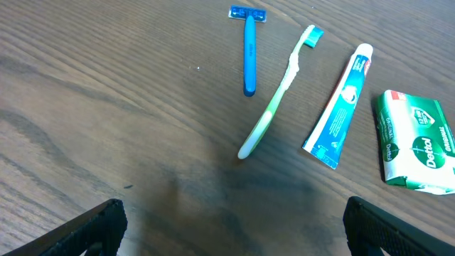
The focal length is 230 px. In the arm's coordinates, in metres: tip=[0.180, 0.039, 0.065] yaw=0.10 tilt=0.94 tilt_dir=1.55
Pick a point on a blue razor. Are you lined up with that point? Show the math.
Blue razor: pixel (250, 14)
Where the gripper would land if lowered vertically: (210, 224)
Gap right in the image ≈ 0.034 m
Gap up in the image ≈ 0.217 m
Image right, in the arm's axes = (cos(yaw), sin(yaw)) = (cos(0.10), sin(0.10)) = (0.995, 0.100)
Image up, in the arm's axes = (-sin(yaw), cos(yaw)) = (-0.100, 0.995)
Move = gap right × image right + gap up × image up = 0.034 × (0.995, 0.100) + 0.217 × (-0.100, 0.995) = (0.012, 0.219) m
Goal = tip + move = (0.180, 0.039) + (0.012, 0.219) = (0.192, 0.258) m
Distance to move = √(0.012² + 0.219²) = 0.219 m
Lined up (within 0.02 m)? 0.219 ≥ 0.02, so no
